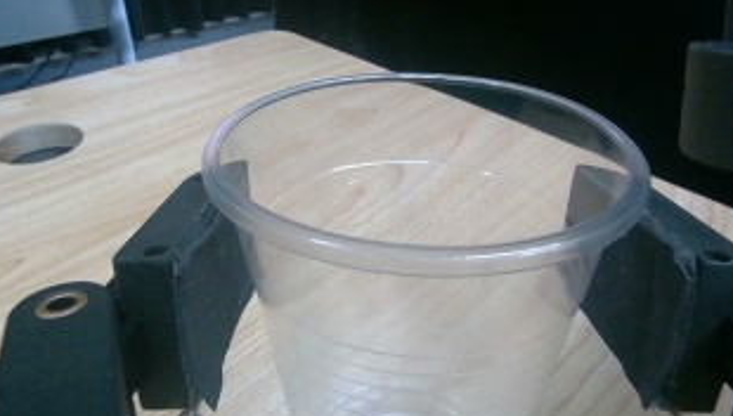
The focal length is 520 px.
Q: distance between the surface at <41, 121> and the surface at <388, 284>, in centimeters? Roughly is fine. 34 cm.
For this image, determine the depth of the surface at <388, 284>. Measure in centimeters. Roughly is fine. 6 cm.
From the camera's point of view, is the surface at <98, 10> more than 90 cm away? Yes.
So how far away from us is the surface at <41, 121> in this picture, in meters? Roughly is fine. 0.33 m.
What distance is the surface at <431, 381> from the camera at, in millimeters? 74 mm.
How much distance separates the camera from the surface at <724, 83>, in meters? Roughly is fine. 0.10 m.
